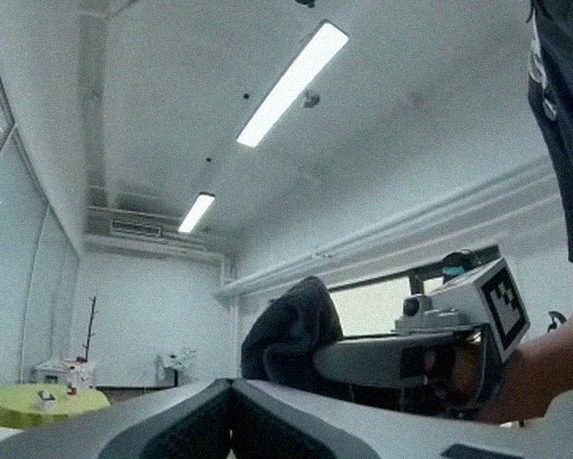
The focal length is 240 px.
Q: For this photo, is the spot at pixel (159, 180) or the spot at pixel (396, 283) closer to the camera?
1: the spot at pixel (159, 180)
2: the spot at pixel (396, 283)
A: 2
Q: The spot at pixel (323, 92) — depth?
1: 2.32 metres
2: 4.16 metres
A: 1
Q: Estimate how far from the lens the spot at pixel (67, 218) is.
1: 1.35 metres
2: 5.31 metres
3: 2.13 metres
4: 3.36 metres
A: 3
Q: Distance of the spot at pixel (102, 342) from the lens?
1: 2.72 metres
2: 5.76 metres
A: 1
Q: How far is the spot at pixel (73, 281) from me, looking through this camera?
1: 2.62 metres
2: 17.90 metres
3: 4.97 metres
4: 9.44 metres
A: 1
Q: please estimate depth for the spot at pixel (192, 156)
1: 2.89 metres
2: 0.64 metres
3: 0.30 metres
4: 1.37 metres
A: 1
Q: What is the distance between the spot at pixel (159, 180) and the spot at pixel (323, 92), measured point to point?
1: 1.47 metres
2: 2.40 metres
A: 2
